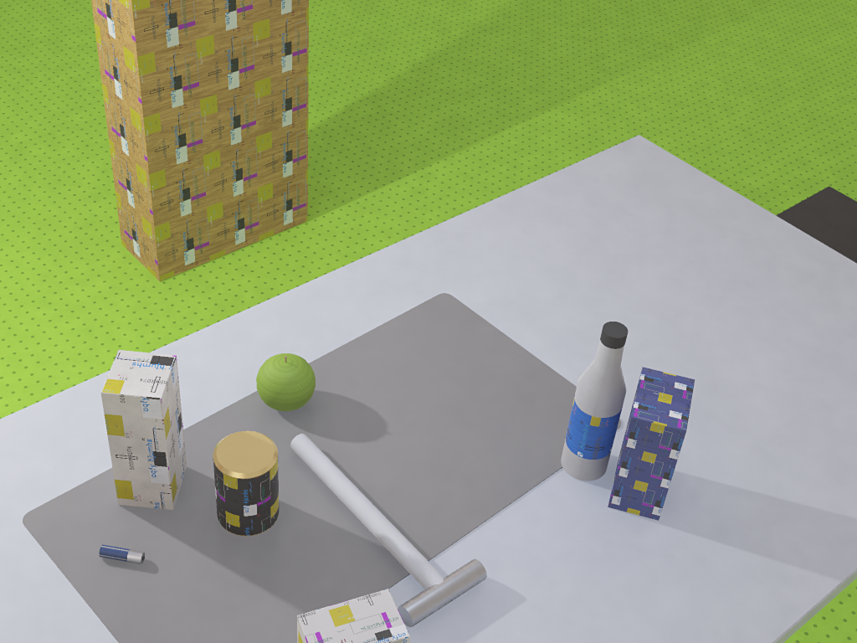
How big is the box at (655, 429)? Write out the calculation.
True size ≈ 18.3 cm
Opposite edges: (634, 513), (670, 374)
Size in the image = √((670 − 634)² + (513 − 374)²) = 144 px
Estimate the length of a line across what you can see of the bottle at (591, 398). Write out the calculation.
True size ≈ 5.8 cm
Opposite edges: (575, 395), (622, 406)
Size in the image = √((622 − 575)² + (406 − 395)²) = 48 px
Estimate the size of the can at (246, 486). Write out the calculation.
True size ≈ 12.5 cm
Opposite edges: (246, 431), (246, 535)
Size in the image = 535 − 431 = 104 px
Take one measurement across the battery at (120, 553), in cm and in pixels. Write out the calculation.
True size ≈ 5.2 cm
Opposite edges: (100, 550), (144, 558)
Size in the image = √((144 − 100)² + (558 − 550)²) = 45 px
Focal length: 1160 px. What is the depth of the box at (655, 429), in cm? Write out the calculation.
Depth = focal length × true size ÷ size in the image = 1160 × 18.3 ÷ 144 = 147.4 cm
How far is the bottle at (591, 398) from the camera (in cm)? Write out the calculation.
Depth = focal length × true size ÷ size in the image = 1160 × 5.8 ÷ 48 = 140.2 cm
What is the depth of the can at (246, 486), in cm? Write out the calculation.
Depth = focal length × true size ÷ size in the image = 1160 × 12.5 ÷ 104 = 139.4 cm
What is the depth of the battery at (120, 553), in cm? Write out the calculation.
Depth = focal length × true size ÷ size in the image = 1160 × 5.2 ÷ 45 = 134.0 cm
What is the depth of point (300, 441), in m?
1.46
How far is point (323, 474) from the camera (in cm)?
143.1
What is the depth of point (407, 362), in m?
1.63
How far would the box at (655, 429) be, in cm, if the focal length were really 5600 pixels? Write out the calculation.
Depth = focal length × true size ÷ size in the image = 5600 × 18.3 ÷ 144 = 711.7 cm
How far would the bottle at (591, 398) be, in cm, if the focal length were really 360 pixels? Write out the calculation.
Depth = focal length × true size ÷ size in the image = 360 × 5.8 ÷ 48 = 43.5 cm
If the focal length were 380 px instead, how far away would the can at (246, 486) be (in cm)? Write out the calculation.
Depth = focal length × true size ÷ size in the image = 380 × 12.5 ÷ 104 = 45.7 cm
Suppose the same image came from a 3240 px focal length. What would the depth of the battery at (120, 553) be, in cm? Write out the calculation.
Depth = focal length × true size ÷ size in the image = 3240 × 5.2 ÷ 45 = 374.4 cm
